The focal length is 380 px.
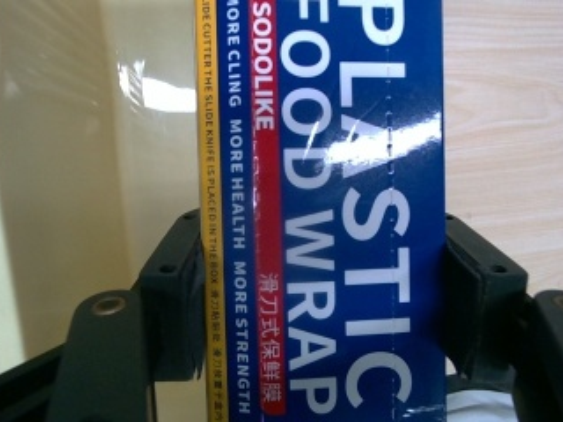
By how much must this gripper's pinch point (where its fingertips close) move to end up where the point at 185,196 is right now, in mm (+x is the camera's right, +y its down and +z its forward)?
(-79, -17, 165)

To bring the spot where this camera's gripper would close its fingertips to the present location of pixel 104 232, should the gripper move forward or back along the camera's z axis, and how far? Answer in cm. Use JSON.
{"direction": "forward", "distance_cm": 11.4}

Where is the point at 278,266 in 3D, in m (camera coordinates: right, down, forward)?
(-0.001, 0.012, 0.082)

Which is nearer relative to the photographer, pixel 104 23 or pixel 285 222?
pixel 285 222

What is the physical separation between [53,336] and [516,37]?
388 mm

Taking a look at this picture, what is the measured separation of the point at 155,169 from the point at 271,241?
0.211m

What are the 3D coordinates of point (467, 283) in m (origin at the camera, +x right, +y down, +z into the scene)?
(0.037, 0.015, 0.076)

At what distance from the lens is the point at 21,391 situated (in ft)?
0.197

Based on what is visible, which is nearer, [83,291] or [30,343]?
[30,343]

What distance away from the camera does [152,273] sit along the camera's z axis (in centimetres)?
6.9

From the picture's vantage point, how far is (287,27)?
0.081m

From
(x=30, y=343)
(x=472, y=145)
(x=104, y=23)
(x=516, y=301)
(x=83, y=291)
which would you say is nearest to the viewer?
(x=516, y=301)

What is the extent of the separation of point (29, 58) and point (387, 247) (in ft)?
0.509

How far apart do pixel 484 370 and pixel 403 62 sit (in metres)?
0.066

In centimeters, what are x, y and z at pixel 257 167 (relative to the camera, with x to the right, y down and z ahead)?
(-0.5, -0.9, 8.1)

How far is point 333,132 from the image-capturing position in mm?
83

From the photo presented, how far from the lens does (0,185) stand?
12.3 cm

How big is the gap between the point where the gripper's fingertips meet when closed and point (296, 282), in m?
0.032

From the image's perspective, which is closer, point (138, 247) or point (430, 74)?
point (430, 74)

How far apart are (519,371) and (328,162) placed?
54mm

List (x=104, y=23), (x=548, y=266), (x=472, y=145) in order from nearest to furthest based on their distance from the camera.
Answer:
1. (x=104, y=23)
2. (x=472, y=145)
3. (x=548, y=266)

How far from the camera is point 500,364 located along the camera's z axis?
0.075 m

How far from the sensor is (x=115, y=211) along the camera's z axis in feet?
0.832

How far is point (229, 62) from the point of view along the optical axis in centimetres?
8.0

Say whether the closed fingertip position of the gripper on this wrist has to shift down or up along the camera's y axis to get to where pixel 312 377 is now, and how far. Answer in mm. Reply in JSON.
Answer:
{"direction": "down", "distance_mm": 30}

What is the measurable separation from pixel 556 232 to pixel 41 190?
0.413m

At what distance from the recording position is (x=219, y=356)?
8.2cm
